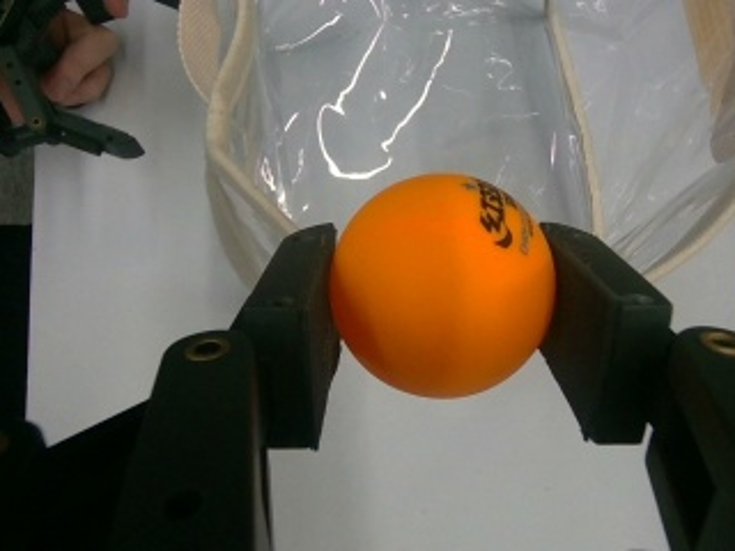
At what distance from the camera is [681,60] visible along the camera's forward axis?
36.5 centimetres

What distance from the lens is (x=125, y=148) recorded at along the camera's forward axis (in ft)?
0.922

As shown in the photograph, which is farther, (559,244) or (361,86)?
(361,86)

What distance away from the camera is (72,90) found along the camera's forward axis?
0.345m

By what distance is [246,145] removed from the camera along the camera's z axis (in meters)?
0.161

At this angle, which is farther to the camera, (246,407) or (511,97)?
(511,97)

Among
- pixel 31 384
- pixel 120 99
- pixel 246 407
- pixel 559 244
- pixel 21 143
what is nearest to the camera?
pixel 246 407

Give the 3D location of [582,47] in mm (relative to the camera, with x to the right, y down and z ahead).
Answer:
(165, -175, 370)

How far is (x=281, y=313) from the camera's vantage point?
76 mm

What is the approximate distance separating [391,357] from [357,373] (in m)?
0.246

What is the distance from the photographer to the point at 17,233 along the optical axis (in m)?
0.527

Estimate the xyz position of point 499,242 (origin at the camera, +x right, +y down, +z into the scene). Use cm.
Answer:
(2.3, -0.6, 8.6)

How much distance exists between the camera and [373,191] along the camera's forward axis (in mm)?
355

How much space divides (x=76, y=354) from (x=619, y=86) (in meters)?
0.428

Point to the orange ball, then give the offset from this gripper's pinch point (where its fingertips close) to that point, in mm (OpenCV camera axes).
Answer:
(442,285), offset (-4, -5, -29)

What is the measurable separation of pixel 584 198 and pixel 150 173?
31.0 centimetres

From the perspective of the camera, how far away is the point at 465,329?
0.083 m

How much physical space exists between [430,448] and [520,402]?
66mm
